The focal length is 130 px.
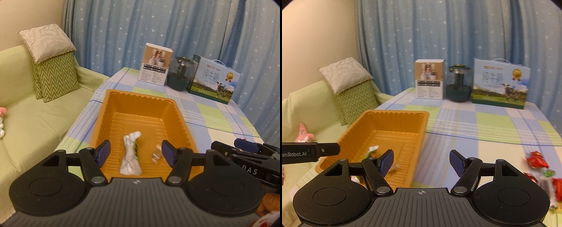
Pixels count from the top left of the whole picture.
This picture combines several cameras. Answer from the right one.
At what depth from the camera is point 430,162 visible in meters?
0.297

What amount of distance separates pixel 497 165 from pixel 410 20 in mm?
1116

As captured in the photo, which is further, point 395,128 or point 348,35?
point 348,35

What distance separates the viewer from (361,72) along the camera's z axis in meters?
1.095

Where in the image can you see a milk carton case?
(501, 83)

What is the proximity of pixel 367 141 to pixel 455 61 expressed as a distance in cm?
74.0

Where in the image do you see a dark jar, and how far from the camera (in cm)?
(458, 87), 55.7 cm

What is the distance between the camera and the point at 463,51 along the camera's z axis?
736 millimetres

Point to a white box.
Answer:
(429, 81)

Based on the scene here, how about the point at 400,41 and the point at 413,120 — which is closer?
the point at 413,120

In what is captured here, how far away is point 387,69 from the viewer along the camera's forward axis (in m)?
1.211

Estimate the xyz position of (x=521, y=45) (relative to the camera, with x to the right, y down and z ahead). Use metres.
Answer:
(0.569, -0.427, 0.483)

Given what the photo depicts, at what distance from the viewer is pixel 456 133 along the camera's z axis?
0.386m

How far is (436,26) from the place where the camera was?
2.423 ft

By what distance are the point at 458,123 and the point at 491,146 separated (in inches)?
5.65

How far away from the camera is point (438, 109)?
0.523m

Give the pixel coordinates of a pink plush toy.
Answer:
(303, 134)

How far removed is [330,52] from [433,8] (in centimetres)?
113.6

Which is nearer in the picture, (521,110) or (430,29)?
(521,110)

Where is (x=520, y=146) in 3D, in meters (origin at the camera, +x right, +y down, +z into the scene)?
(0.288, 0.076, 0.298)

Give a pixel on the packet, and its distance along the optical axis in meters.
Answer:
[372, 151], 0.299 meters

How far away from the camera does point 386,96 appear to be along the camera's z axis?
1.238m
